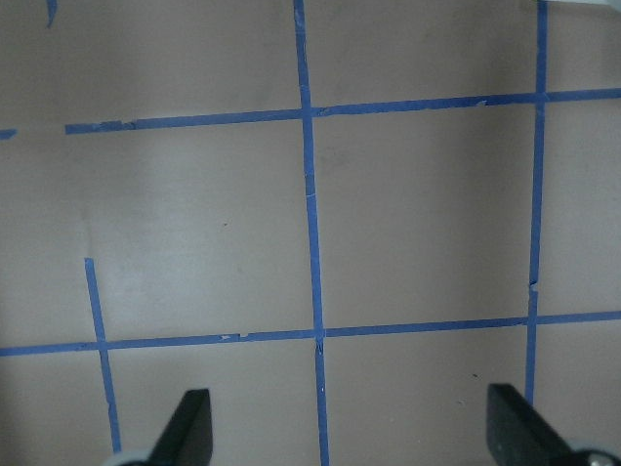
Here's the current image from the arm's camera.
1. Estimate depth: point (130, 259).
Maybe 50.0 centimetres.
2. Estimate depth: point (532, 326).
Maybe 51.6 centimetres.
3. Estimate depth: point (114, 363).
Maybe 52.5 centimetres.
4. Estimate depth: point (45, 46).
Maybe 45.5 centimetres.
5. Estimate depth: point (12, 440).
Maybe 54.7 centimetres.
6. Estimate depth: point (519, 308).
Maybe 51.2 centimetres.
